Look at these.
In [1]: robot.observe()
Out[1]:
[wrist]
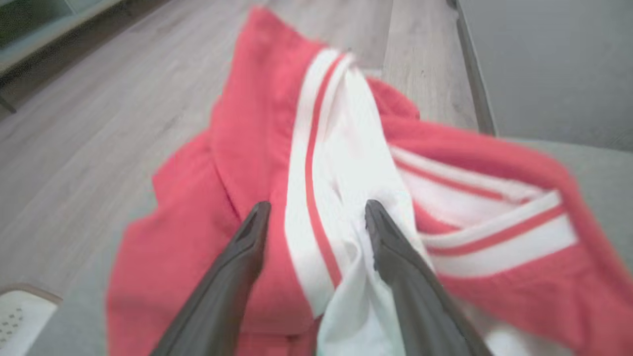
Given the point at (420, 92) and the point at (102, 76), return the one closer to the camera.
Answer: the point at (420, 92)
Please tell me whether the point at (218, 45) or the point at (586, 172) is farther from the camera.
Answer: the point at (218, 45)
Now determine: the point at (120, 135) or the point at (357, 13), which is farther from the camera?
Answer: the point at (357, 13)
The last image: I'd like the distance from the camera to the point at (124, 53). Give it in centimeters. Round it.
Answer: 121 cm
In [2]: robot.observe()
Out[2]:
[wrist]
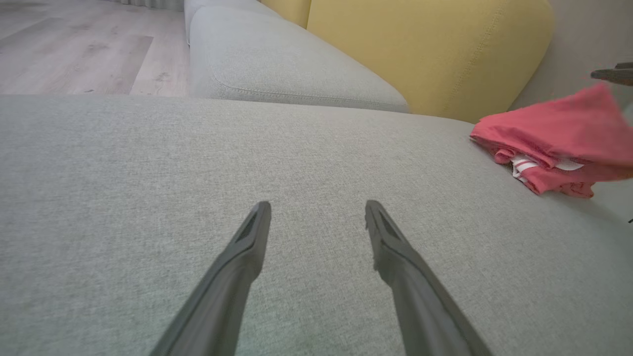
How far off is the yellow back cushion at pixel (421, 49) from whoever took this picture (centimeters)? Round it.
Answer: 69 cm
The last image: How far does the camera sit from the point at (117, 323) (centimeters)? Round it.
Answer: 10 cm
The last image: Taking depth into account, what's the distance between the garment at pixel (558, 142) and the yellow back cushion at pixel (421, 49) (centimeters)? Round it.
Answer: 52 cm
